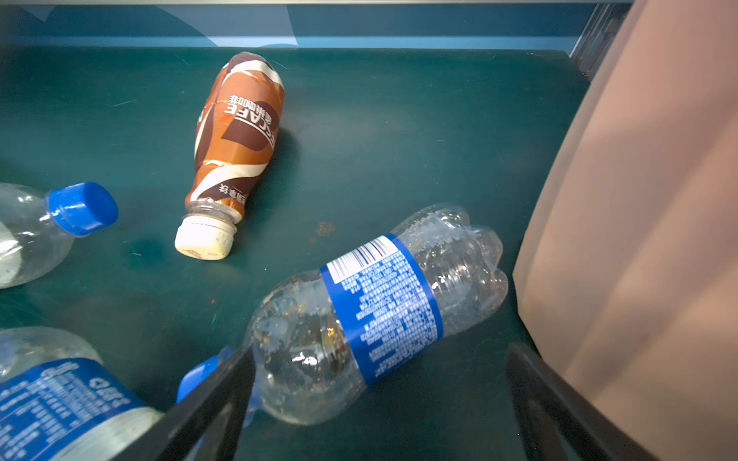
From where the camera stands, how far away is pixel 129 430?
0.092 m

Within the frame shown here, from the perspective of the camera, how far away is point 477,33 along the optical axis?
0.348m

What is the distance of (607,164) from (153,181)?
306 millimetres

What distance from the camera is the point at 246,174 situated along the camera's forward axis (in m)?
0.196

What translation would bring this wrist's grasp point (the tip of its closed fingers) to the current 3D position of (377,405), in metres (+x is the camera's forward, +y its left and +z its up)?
(0.043, 0.001, -0.042)

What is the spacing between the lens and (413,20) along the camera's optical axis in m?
0.338

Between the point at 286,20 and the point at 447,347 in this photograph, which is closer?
the point at 447,347

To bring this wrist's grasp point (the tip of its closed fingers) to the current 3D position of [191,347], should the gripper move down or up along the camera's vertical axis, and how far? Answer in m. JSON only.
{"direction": "down", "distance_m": 0.021}

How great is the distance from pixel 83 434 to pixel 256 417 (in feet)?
0.220

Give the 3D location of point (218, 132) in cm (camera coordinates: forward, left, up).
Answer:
(19.1, 11.1, 5.9)

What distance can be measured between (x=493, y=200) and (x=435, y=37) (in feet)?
0.860

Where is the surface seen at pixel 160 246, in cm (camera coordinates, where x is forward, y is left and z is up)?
(19.2, 15.5, -2.0)

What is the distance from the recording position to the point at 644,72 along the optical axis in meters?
0.076

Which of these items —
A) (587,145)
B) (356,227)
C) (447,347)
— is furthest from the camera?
(356,227)

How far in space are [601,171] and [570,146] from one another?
0.071 ft

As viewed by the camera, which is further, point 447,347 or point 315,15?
point 315,15

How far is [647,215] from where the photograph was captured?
2.98 inches

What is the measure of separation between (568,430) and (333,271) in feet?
0.302

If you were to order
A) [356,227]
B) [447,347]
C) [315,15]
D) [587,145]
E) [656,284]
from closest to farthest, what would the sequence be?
[656,284], [587,145], [447,347], [356,227], [315,15]

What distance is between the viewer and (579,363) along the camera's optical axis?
0.115 metres

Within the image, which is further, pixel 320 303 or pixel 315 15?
pixel 315 15

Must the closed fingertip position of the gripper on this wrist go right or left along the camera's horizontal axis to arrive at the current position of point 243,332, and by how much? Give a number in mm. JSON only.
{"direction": "left", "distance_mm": 82}

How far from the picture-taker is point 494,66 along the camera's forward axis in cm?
33.9

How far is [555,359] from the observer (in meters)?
0.136

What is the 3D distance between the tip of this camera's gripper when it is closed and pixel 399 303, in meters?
0.026

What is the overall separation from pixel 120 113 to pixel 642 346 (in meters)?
0.439

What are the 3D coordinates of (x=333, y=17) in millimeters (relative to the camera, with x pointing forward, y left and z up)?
(342, 47, 247)
